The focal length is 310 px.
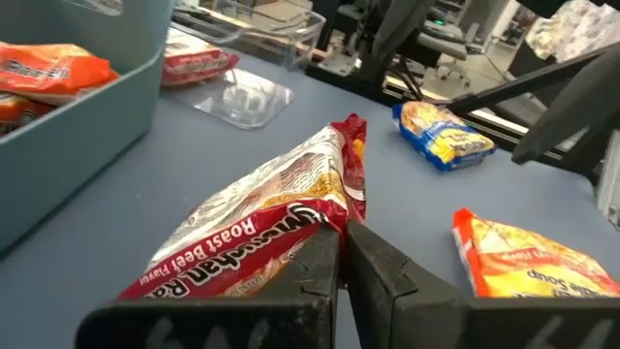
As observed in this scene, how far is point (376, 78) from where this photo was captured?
505 millimetres

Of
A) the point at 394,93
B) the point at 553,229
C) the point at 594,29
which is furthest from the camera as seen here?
the point at 594,29

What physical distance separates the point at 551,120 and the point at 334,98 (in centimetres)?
38.4

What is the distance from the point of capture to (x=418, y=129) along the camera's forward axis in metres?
0.403

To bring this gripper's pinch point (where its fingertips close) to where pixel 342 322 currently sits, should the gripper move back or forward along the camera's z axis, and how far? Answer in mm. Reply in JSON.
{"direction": "forward", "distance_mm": 83}

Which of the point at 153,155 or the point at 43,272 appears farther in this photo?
the point at 153,155

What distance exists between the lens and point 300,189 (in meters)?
0.107

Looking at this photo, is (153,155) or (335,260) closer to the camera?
(335,260)

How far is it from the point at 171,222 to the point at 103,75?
0.107 metres

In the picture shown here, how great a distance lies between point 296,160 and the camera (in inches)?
5.13

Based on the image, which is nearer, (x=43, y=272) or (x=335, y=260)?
(x=335, y=260)

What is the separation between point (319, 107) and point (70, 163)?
305mm

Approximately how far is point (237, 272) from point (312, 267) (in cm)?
4.6

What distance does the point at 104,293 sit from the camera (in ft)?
0.547

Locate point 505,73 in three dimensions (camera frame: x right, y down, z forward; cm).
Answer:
(313.9, -169.9, 507.3)

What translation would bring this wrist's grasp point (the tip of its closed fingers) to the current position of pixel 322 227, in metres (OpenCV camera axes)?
(-0.007, -0.004, -0.013)

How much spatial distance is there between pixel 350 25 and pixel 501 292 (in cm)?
77.9

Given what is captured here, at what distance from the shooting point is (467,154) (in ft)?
1.289

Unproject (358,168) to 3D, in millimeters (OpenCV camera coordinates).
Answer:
(21, -4, 146)

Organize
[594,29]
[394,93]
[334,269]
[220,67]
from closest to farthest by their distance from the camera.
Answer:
1. [334,269]
2. [220,67]
3. [394,93]
4. [594,29]

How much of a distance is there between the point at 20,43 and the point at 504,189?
53.0cm

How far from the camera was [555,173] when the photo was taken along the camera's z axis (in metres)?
0.472

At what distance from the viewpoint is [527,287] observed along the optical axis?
0.214 m

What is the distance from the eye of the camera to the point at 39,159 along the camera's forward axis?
0.158 metres

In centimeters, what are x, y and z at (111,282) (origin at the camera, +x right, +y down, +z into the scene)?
(-11.1, 5.8, 17.2)

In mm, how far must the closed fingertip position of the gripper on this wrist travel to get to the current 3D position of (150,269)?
72

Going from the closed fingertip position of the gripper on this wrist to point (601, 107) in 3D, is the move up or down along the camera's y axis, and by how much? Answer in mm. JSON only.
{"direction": "up", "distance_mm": 41}
